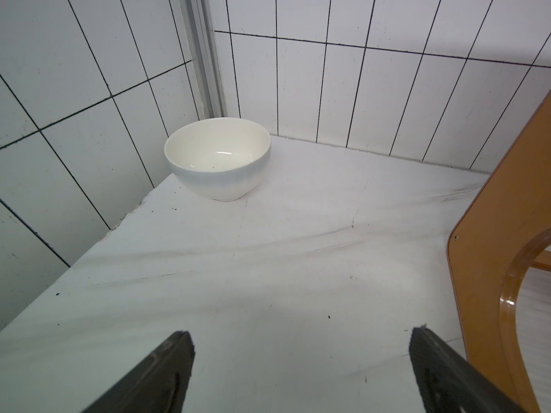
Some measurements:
The spot at (547,143) has a depth from the camera of 14.3 cm.
The spot at (363,63) has a depth from the camera of 33.5 cm.
The spot at (56,102) has a depth from the camera of 24.4 cm.
